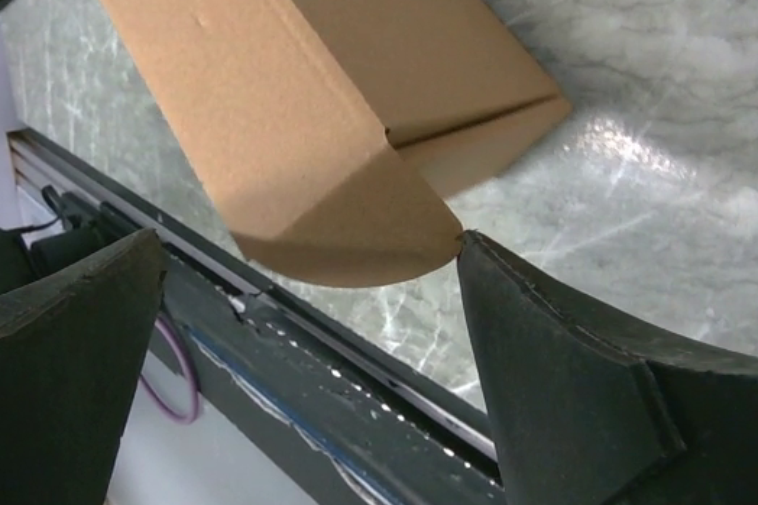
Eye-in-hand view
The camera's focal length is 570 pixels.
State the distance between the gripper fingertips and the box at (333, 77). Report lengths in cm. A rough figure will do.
4 cm
